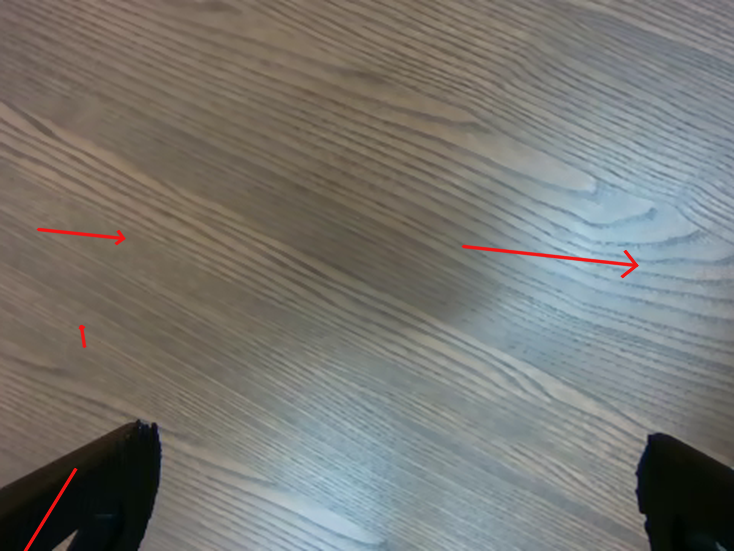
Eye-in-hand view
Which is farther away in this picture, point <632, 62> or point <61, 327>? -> point <61, 327>
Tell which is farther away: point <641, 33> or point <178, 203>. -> point <178, 203>
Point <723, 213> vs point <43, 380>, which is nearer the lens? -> point <723, 213>
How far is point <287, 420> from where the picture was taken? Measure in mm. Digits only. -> 354
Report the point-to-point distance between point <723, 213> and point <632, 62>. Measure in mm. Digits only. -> 107
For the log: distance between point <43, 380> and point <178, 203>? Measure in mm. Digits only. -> 175
